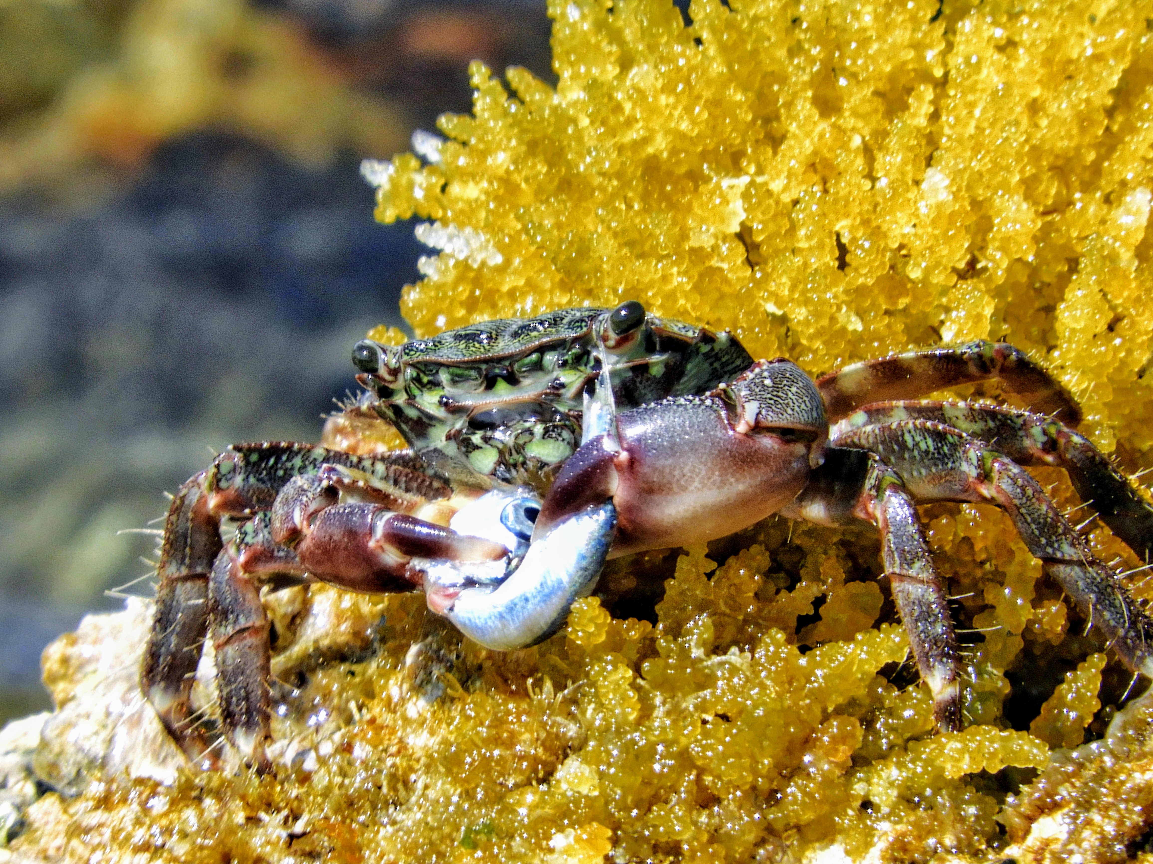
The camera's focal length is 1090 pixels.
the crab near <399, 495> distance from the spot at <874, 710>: 4.5 centimetres
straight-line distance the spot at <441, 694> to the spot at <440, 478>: 2.2 centimetres
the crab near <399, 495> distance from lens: 10.0 centimetres
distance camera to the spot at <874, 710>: 8.0 centimetres
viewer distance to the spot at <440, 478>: 10.4 centimetres
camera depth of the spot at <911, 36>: 9.9 centimetres
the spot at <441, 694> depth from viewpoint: 9.0 centimetres
